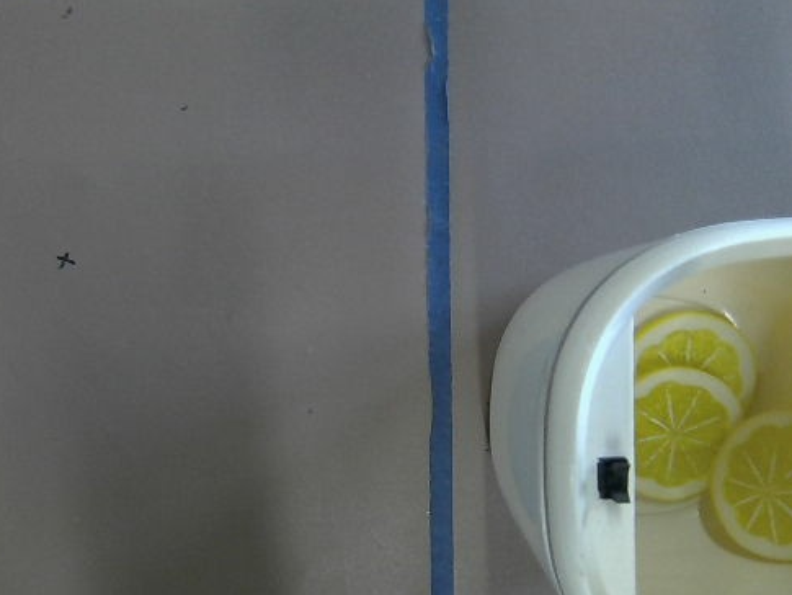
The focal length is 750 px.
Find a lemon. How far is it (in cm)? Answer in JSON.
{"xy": [778, 466], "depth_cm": 30.3}
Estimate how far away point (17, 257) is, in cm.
33.9
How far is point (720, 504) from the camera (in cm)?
31.9
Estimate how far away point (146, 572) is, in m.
0.351
